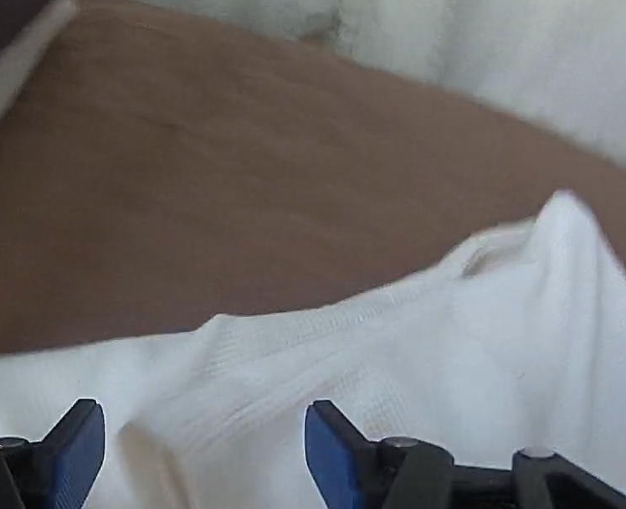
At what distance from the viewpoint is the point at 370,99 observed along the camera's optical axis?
1.275 ft

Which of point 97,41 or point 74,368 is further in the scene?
point 97,41

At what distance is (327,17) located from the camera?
608mm

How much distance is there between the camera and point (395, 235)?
29.5cm

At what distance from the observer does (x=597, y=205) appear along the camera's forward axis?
395 mm

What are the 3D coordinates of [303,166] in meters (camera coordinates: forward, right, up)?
(0.313, -0.004, 0.044)

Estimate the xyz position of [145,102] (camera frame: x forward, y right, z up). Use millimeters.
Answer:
(315, -87, 81)

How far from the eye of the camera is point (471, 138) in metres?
0.396

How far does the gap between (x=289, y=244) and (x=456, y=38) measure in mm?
431

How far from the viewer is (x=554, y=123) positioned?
0.661 meters

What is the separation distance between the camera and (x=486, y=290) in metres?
0.262

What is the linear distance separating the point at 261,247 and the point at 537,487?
0.187 meters

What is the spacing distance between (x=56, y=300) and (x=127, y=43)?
0.211 metres

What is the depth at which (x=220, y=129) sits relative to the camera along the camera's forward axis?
12.43 inches

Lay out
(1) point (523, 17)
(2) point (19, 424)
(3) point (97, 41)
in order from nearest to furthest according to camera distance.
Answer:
(2) point (19, 424) → (3) point (97, 41) → (1) point (523, 17)

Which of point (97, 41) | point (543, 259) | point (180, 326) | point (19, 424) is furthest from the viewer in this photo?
point (97, 41)

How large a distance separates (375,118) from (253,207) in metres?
0.129

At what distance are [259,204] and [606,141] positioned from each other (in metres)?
0.555

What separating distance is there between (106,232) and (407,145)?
19.3 centimetres

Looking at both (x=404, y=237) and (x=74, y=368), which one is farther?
(x=404, y=237)

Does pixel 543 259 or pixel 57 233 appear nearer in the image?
pixel 57 233

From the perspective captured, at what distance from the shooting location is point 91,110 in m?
0.297

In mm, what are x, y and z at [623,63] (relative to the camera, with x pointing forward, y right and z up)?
(632, 366, 218)
